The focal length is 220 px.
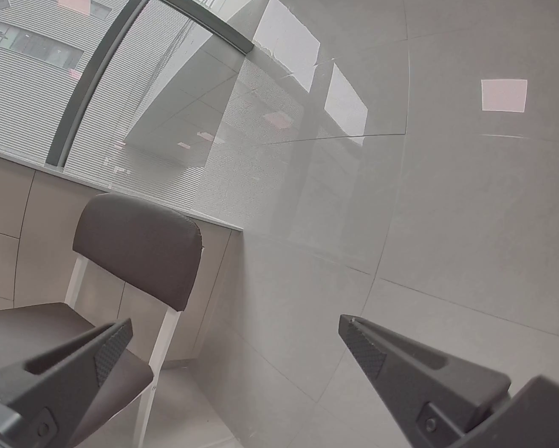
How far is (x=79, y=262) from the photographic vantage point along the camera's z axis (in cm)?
46.0

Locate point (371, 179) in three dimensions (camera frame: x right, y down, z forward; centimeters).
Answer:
(26.4, -12.0, 60.7)

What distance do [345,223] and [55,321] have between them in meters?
0.821

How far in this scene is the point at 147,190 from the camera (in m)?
1.026

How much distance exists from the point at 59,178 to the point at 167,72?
921 mm

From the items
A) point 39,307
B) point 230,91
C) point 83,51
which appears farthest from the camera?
point 230,91

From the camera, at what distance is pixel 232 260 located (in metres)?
0.938

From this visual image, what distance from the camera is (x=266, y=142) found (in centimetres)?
94.8

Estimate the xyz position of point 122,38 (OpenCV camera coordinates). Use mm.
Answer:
(-776, -989, 721)

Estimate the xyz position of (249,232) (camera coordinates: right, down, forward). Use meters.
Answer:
(-0.120, 0.037, 0.906)

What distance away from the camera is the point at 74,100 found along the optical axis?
632 millimetres

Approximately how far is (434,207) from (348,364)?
442mm

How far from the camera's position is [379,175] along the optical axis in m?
0.595

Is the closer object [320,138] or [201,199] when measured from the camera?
[320,138]

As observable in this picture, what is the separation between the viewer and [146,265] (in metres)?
0.429

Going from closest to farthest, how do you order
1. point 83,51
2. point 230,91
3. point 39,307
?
1. point 39,307
2. point 83,51
3. point 230,91

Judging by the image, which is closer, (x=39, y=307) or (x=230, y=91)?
(x=39, y=307)

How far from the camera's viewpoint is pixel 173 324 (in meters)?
0.443

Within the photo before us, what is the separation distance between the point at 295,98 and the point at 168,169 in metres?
0.767

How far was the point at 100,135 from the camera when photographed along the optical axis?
2.605 feet

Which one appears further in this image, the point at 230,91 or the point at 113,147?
the point at 230,91

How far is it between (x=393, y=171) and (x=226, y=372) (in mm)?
945

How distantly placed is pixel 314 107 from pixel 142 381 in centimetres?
100.0
